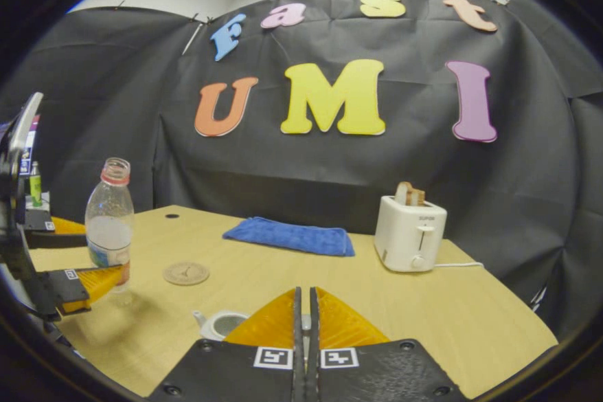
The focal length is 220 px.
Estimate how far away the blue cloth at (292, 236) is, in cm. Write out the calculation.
Actual size ≈ 35.2 cm
Opposite edges: (232, 228), (352, 244)
Size in pixels = √((352 − 232)² + (244 − 228)²) = 121 px
Distance from the camera = focal length × actual size ÷ size in pixels = 220 × 35.2 ÷ 121 = 64.0 cm
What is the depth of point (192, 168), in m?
0.874
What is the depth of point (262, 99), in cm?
76.5
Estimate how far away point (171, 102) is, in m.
0.922
